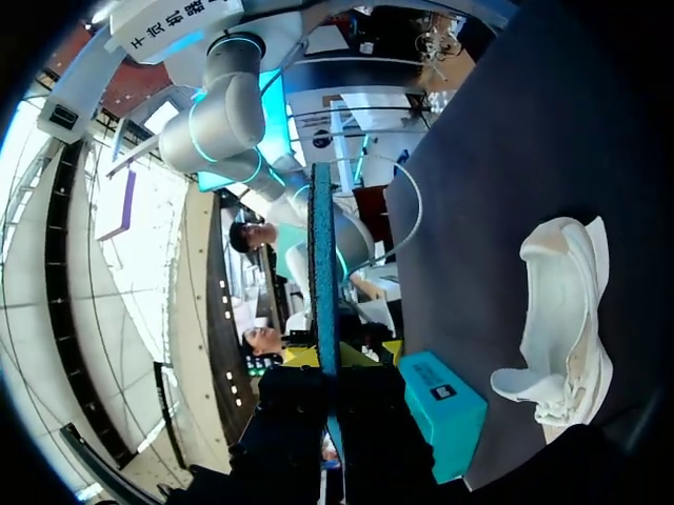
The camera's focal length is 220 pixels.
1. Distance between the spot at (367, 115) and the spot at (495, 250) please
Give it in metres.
Approximately 1.802 m.
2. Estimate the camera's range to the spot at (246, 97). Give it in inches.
Around 10.0 in.
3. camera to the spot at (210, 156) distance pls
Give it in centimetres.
I'd estimate 28.9 cm.
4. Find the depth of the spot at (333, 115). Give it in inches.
About 88.2 in from the camera.
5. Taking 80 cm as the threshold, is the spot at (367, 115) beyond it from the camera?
Yes
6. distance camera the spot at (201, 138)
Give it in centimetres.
25.4 cm from the camera.
